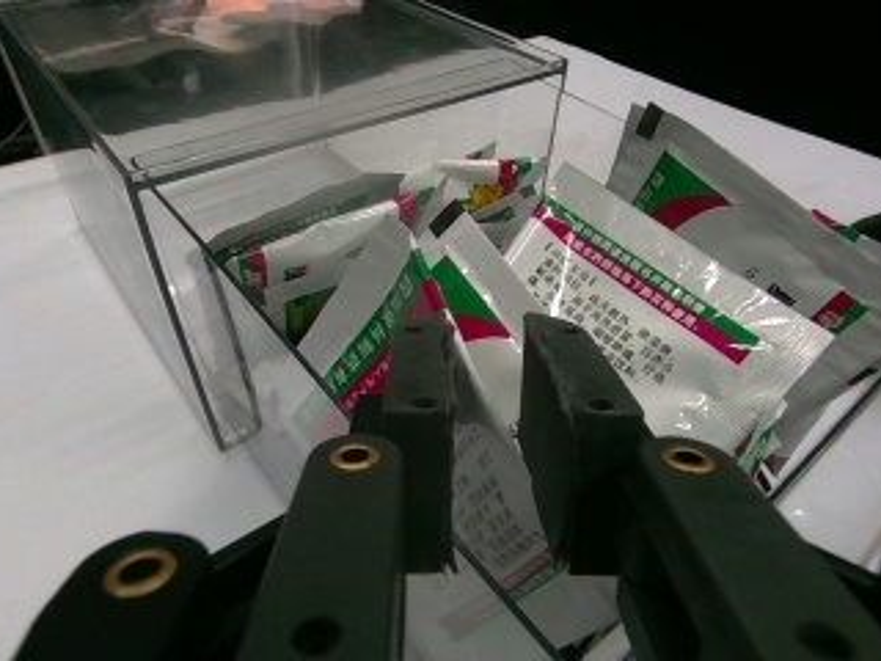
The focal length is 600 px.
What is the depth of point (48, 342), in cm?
25.5
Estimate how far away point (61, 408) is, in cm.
22.9
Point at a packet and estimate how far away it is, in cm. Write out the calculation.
Location: (708, 348)
Edges: (518, 237), (774, 403)
Span in pixels = √((774 − 518)² + (403 − 237)²) = 305 px
Physical span ≈ 6.6 cm
Distance = focal length × physical span / span in pixels = 600 × 6.6 / 305 = 13.0 cm
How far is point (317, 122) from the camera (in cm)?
17.0
